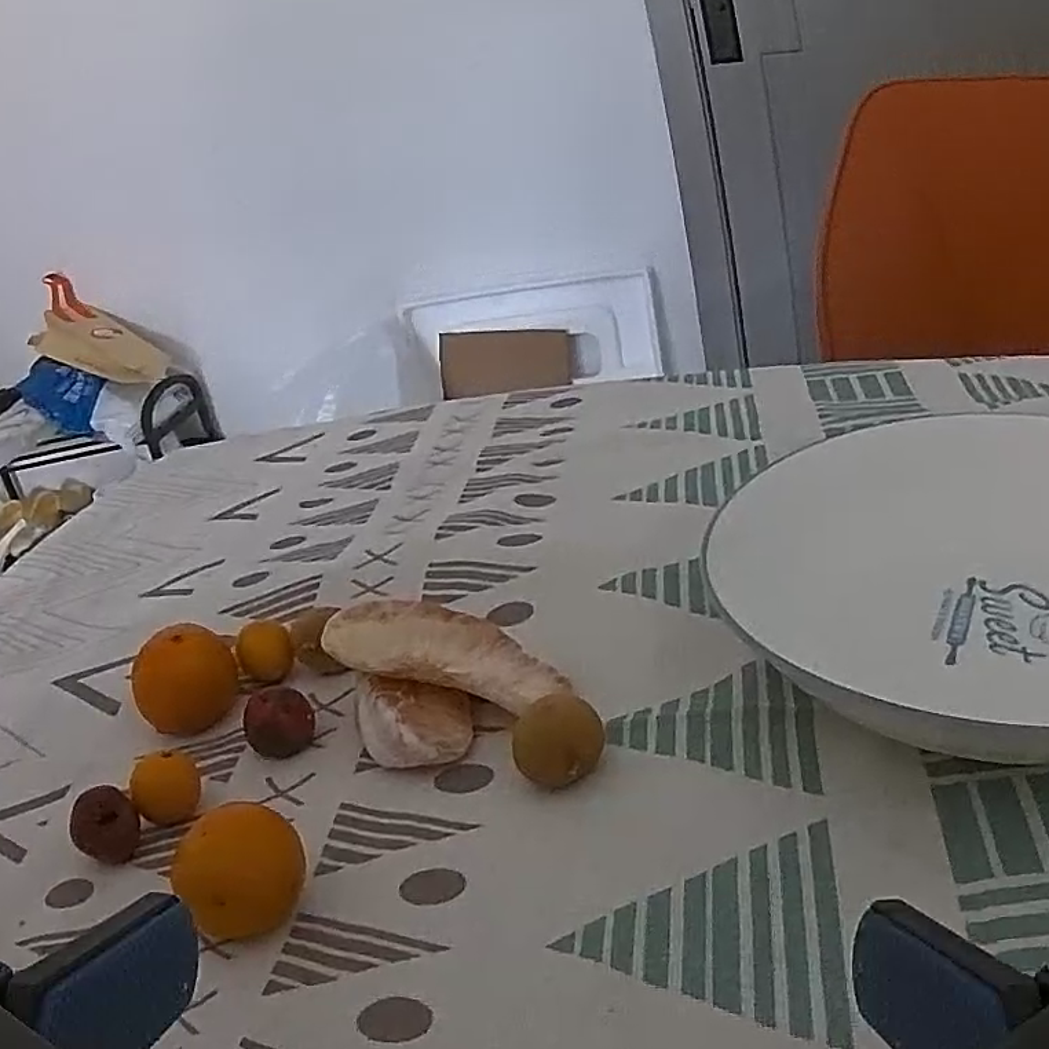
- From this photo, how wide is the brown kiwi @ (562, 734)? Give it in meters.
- 0.028 m.
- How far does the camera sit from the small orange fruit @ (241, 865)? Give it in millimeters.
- 264 mm.
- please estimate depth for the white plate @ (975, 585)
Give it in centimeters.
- 33.9 cm.
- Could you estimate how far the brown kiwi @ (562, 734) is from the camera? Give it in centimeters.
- 29.6 cm.
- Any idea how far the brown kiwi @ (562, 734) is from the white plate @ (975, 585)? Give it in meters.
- 0.162 m.
